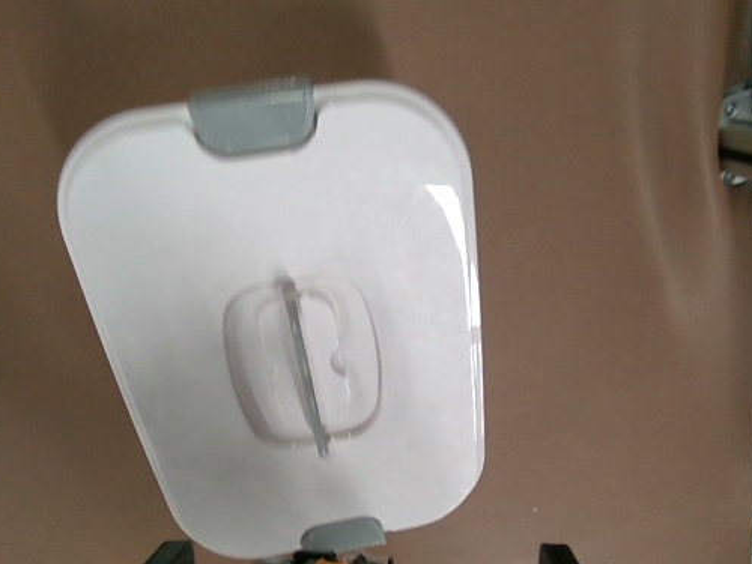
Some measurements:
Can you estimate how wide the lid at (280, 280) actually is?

23.6 centimetres

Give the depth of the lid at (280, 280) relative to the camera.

35.5 centimetres

